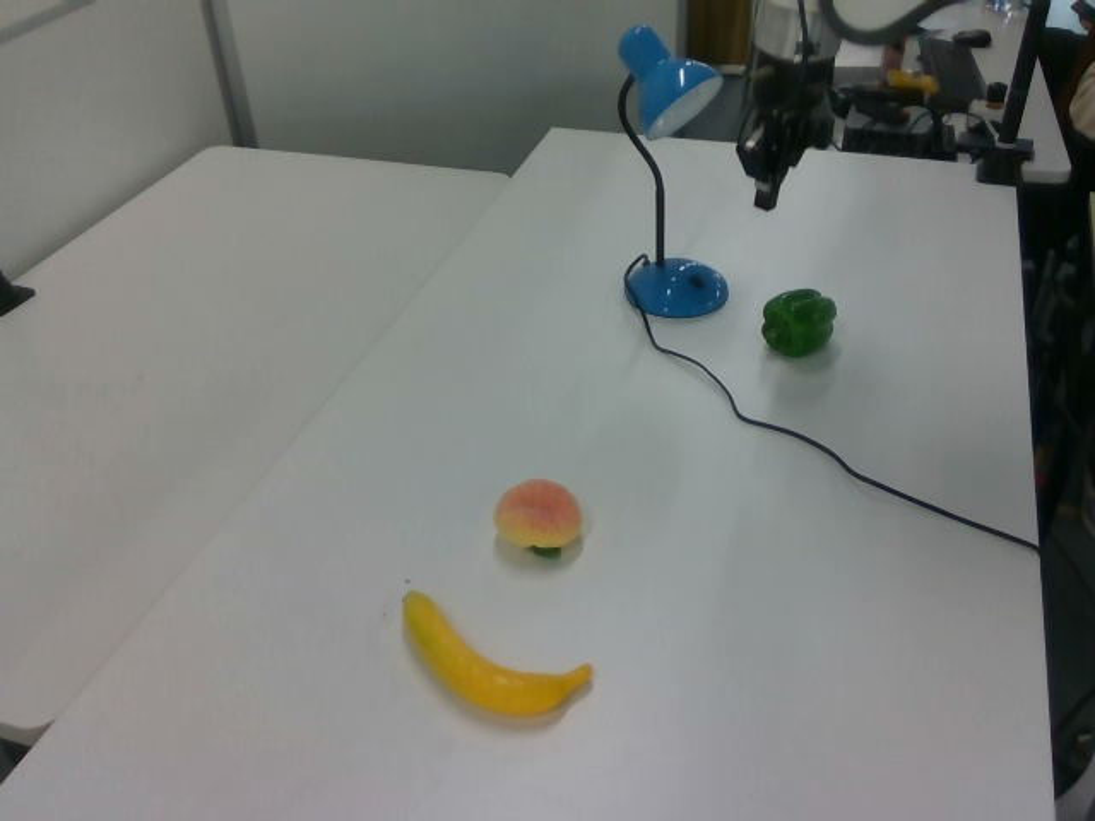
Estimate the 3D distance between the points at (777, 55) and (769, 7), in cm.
4.6
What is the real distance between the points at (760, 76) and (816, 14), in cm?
8.8
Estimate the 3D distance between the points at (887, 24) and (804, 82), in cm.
16.3
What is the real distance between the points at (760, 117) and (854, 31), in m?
0.185
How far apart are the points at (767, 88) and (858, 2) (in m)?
0.186
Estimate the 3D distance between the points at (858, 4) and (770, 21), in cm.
14.9
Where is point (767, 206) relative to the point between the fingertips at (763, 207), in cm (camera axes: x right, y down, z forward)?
0.1, 0.0, -1.1
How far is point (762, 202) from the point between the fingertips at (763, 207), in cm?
1.8
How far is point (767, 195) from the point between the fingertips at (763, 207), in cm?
2.4
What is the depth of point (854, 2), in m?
0.896
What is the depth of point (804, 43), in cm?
102.7
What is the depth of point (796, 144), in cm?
113.7
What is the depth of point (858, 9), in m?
0.898
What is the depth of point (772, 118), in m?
1.088
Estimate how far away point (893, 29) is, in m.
0.905
